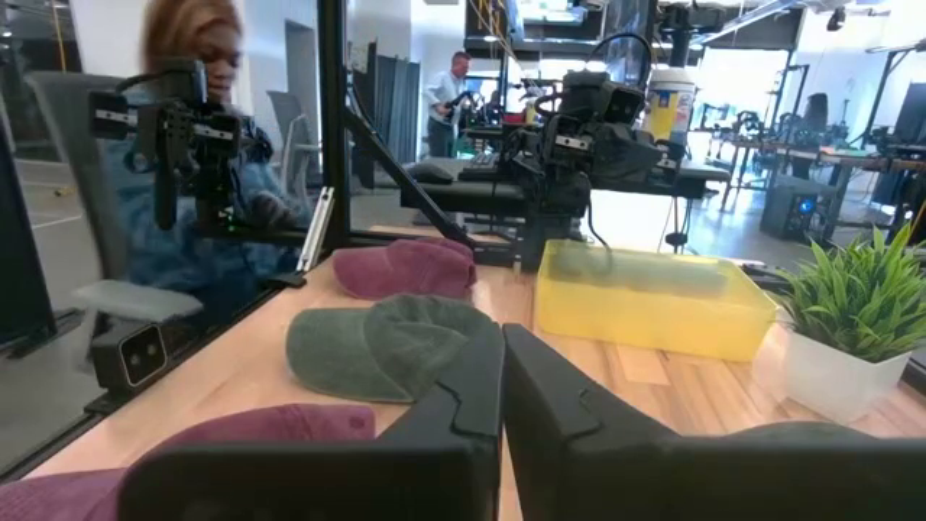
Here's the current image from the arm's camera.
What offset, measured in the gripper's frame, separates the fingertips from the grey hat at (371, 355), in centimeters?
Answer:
9.0 left, then 16.7 down, then 26.6 forward
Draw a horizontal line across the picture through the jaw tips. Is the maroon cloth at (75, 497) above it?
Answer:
no
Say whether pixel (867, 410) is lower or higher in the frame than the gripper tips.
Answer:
lower
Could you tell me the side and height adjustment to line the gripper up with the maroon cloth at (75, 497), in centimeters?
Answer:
21.8 left, then 15.1 down
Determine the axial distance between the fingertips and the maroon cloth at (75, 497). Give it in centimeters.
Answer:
9.5
